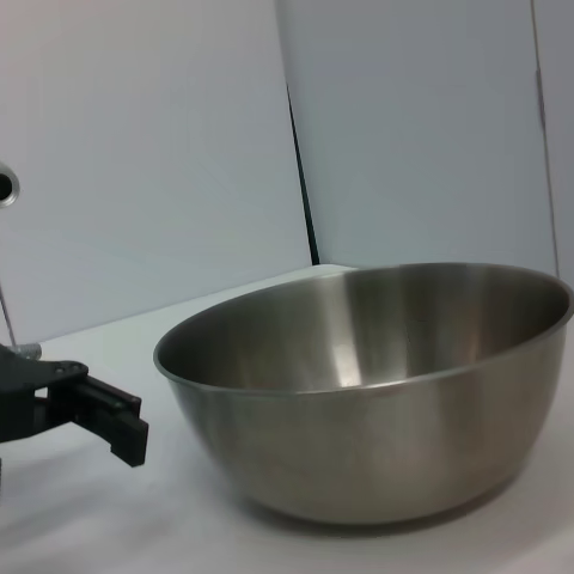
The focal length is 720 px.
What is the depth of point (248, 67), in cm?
91.3
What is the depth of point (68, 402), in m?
0.377
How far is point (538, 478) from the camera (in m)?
0.378
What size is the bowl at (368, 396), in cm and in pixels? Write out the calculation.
Physical size ~ 17.6 cm
Edge pixels: (181, 407), (556, 384)
Size in the image = sqrt((556 - 181)**2 + (407 - 384)**2) = 376 px
